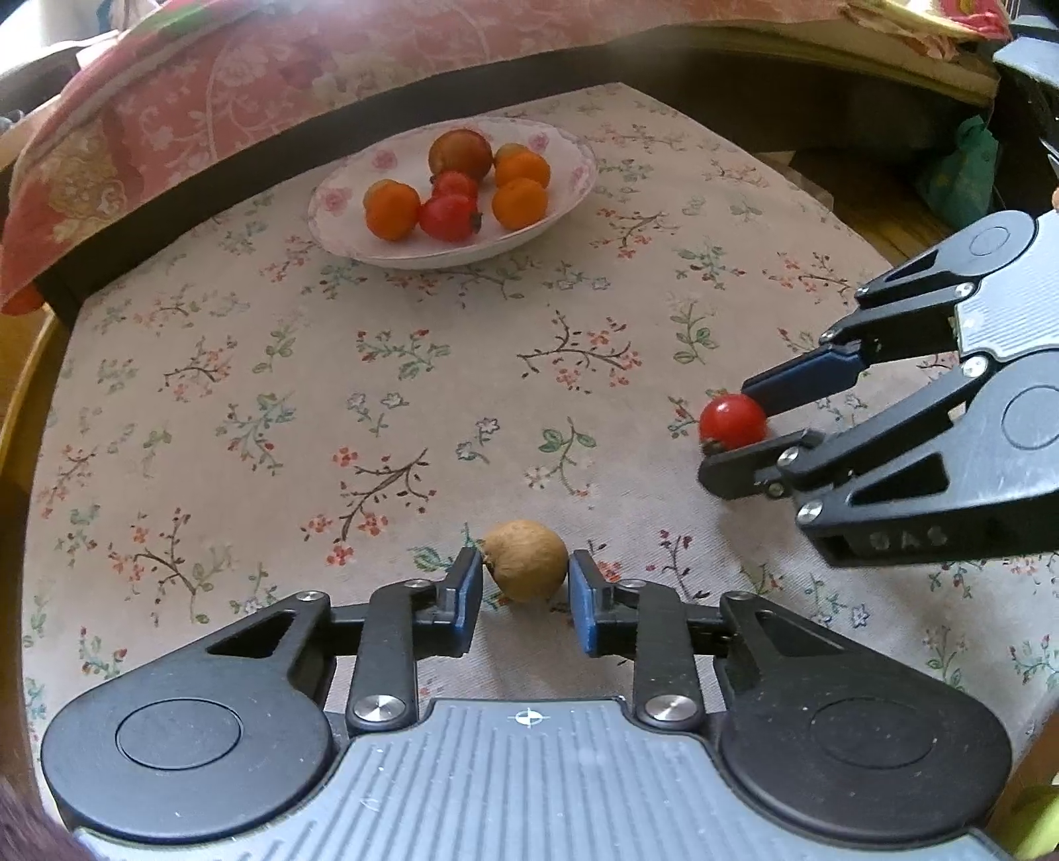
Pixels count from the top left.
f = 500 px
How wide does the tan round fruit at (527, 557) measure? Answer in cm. 2.5 cm
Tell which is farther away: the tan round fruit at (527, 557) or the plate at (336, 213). The plate
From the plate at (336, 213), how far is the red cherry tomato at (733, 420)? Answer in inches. 10.5 in
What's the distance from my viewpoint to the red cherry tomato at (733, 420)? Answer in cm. 17.5 cm
